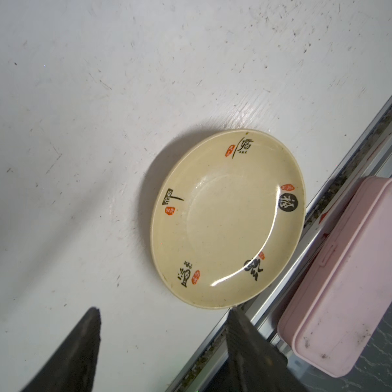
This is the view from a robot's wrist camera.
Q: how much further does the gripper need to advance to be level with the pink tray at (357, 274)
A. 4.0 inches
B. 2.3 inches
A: A
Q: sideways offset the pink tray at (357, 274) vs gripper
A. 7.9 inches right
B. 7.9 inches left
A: A
